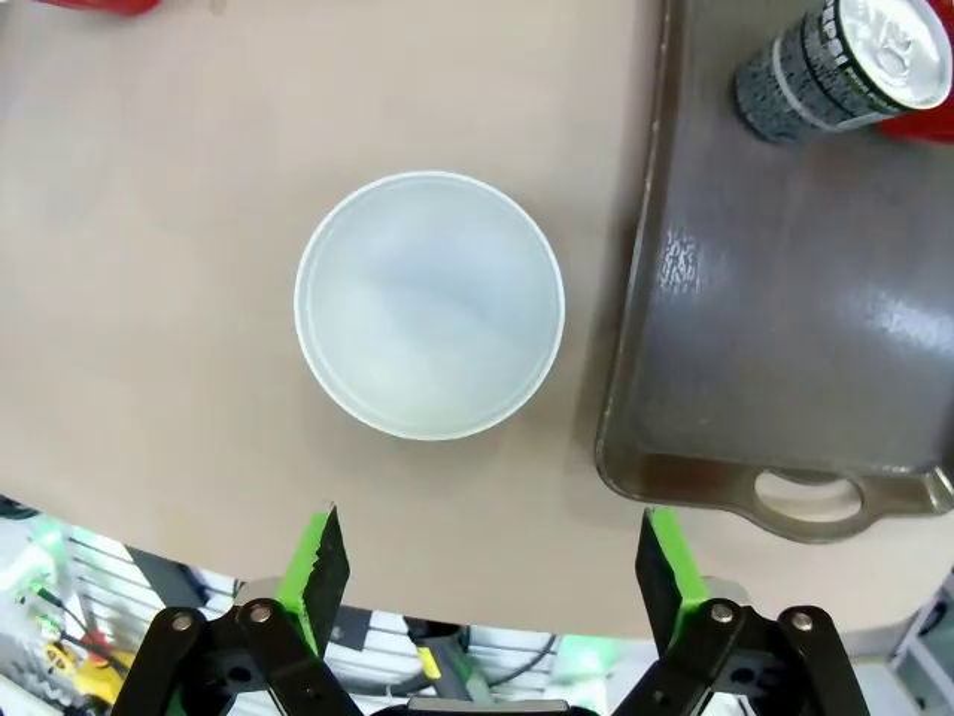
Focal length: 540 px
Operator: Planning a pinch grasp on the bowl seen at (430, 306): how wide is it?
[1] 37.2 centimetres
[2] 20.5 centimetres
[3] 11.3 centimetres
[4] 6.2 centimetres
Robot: 3
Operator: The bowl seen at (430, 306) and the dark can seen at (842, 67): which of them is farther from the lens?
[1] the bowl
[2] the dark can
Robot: 1
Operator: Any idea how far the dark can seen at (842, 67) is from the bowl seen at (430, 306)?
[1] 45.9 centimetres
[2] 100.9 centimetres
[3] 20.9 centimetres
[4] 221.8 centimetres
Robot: 3
